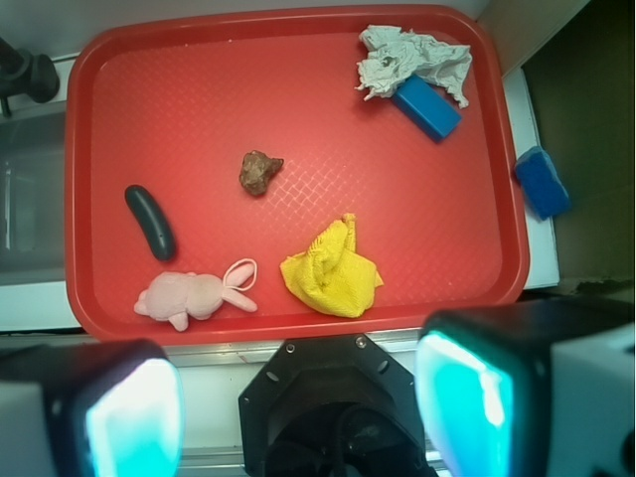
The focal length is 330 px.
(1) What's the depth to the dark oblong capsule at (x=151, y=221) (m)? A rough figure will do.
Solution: Roughly 0.29 m.
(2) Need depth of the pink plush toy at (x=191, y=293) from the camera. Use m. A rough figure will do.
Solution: 0.28 m from the camera.
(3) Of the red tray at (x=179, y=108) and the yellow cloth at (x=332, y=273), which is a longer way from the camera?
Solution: The red tray is further away.
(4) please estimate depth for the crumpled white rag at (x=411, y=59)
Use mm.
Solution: The crumpled white rag at (x=411, y=59) sits about 304 mm away.
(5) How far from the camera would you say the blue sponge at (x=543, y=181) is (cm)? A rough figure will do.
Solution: Approximately 29 cm.
